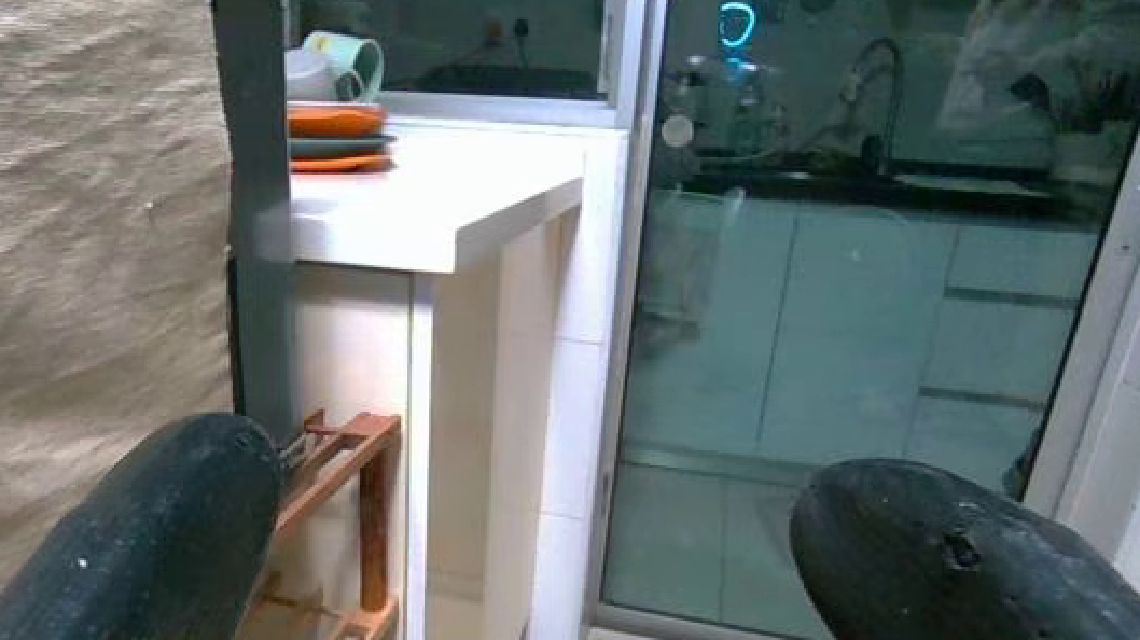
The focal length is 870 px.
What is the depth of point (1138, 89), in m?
1.004
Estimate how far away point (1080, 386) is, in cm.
107.6
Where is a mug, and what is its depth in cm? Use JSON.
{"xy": [354, 59], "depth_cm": 92.8}
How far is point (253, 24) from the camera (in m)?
0.460
